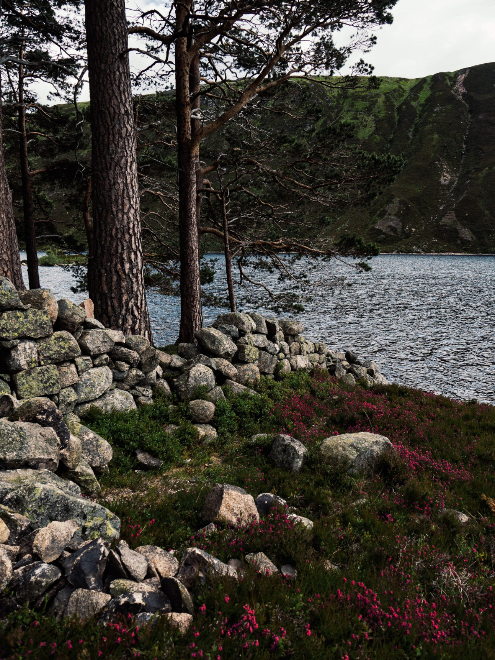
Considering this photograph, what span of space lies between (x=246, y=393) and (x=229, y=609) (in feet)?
20.5

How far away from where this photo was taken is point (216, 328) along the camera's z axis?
1082cm

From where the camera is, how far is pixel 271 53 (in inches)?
454

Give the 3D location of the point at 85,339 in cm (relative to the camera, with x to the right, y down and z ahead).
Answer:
(-309, 19, 668)

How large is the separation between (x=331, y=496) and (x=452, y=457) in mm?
3799

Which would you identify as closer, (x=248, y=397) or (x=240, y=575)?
(x=240, y=575)

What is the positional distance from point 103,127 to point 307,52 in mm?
7833

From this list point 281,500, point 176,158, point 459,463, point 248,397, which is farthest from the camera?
point 176,158

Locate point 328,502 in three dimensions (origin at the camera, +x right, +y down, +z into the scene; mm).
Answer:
(1300, 2757, 5609)

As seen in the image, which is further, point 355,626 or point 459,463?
point 459,463

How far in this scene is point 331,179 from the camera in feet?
47.5

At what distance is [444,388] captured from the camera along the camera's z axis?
18.9 meters

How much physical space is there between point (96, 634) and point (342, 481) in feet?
15.4

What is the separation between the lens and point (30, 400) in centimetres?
441

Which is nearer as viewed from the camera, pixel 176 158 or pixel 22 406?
pixel 22 406

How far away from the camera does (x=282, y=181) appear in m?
15.5

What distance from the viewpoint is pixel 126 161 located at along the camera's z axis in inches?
335

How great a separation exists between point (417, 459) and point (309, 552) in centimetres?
441

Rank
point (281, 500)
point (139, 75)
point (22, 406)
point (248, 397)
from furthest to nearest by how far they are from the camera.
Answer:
point (139, 75), point (248, 397), point (281, 500), point (22, 406)

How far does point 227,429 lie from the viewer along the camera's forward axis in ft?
26.7

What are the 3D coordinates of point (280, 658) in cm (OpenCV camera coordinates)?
(27, 271, 289)

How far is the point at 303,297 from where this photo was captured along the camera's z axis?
17766mm

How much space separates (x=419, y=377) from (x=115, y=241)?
1870cm
